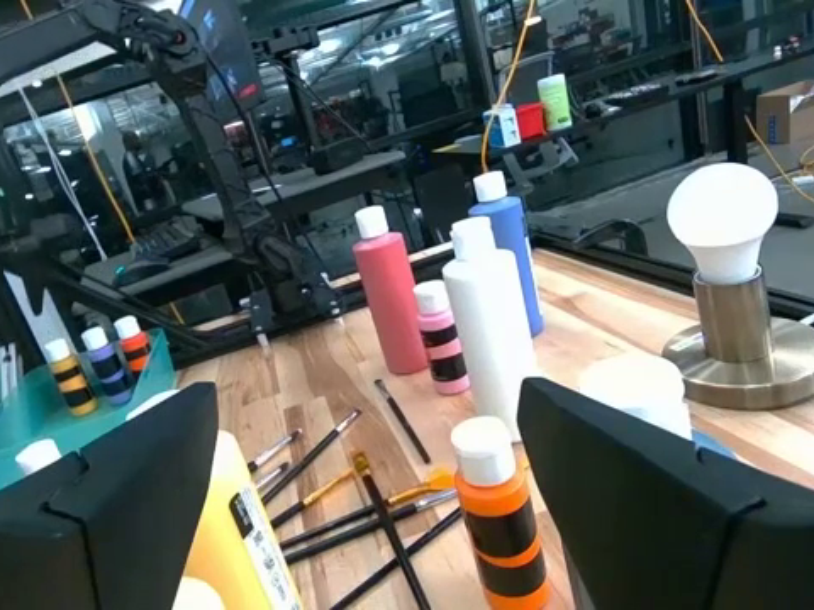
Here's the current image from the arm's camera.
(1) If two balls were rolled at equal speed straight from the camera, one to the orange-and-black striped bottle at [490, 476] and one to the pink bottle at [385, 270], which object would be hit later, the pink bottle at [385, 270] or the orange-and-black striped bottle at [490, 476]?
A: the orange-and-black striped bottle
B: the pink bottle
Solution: B: the pink bottle
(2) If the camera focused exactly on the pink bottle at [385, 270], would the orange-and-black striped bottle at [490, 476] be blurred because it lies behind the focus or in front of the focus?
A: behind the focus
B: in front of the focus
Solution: B: in front of the focus
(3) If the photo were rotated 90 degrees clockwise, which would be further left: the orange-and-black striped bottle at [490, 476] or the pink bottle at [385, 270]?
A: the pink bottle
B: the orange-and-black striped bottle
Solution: B: the orange-and-black striped bottle
